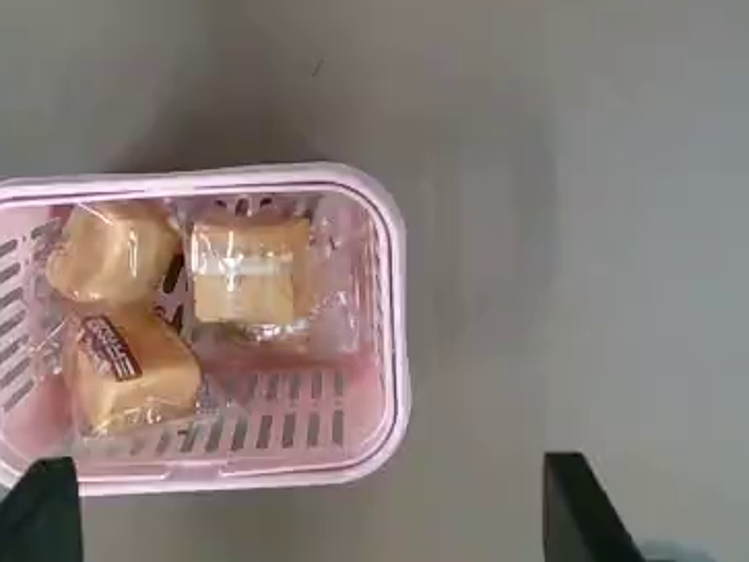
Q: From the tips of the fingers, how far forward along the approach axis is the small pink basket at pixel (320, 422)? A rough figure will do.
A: About 39cm.
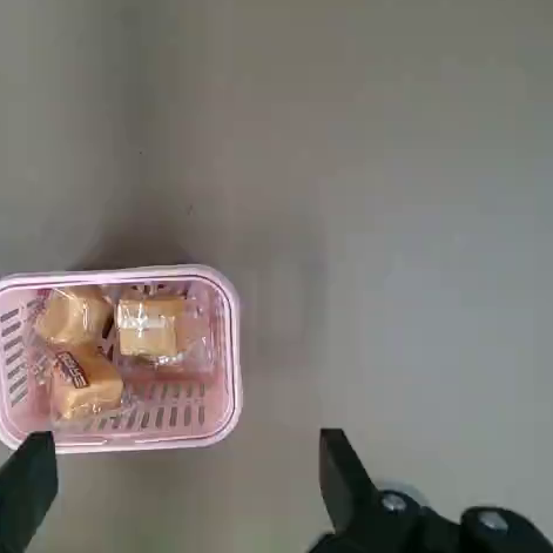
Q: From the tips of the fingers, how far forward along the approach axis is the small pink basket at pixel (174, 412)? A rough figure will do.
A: About 39cm.
